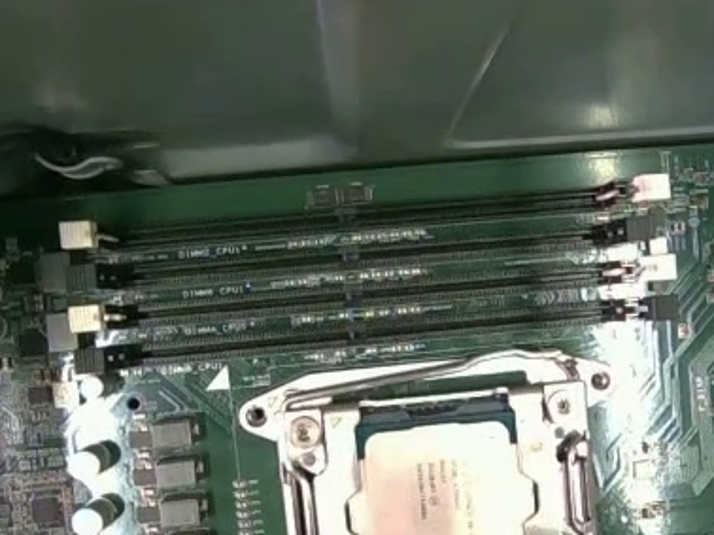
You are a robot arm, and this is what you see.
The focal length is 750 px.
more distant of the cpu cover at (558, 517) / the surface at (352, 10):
the cpu cover at (558, 517)
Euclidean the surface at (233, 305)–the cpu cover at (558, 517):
0.104m
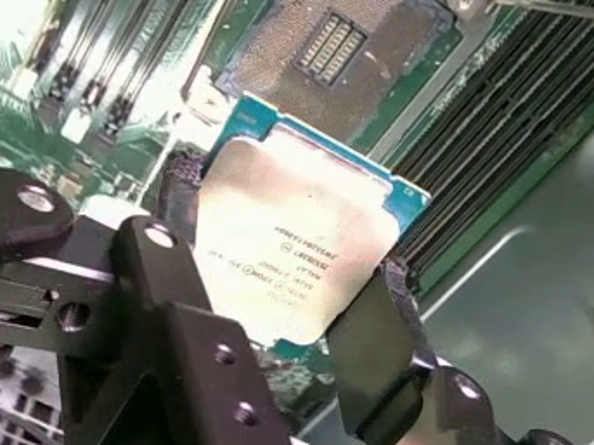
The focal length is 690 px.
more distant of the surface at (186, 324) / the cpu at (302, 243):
the cpu at (302, 243)
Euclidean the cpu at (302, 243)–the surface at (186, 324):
0.065m
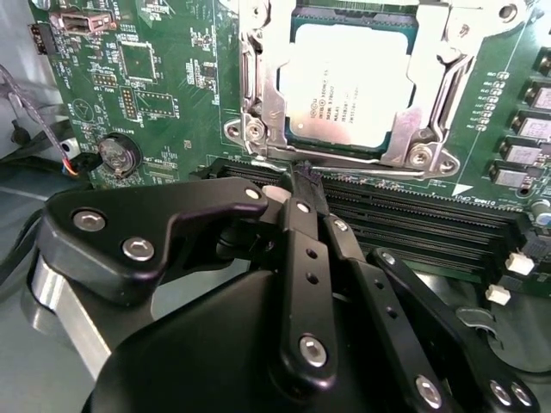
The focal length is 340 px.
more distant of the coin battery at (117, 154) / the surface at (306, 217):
the coin battery at (117, 154)
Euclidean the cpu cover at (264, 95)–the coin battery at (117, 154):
0.092m
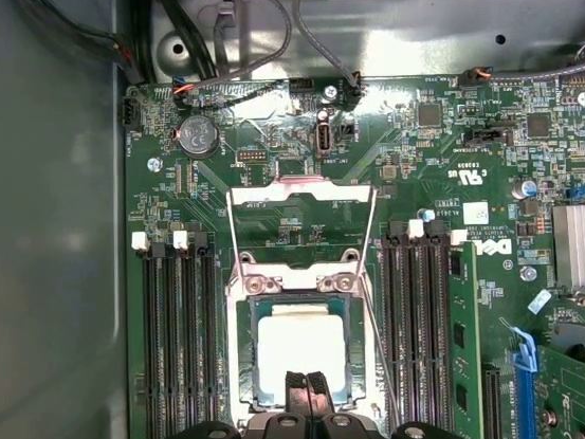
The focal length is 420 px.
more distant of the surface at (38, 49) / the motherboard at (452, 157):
the motherboard at (452, 157)
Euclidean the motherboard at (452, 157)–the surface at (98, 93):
0.182m
